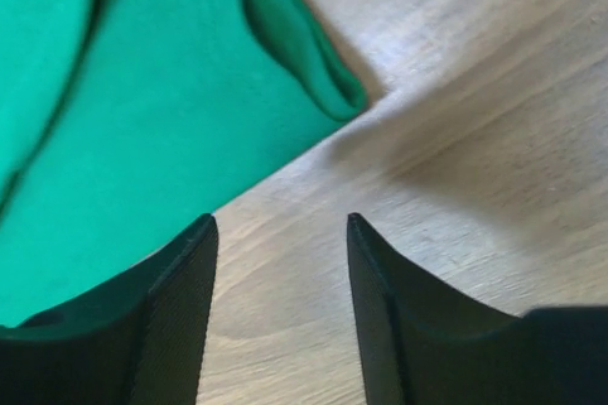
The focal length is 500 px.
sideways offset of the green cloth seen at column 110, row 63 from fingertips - left 3 in
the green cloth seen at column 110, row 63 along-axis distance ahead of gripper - 3 in
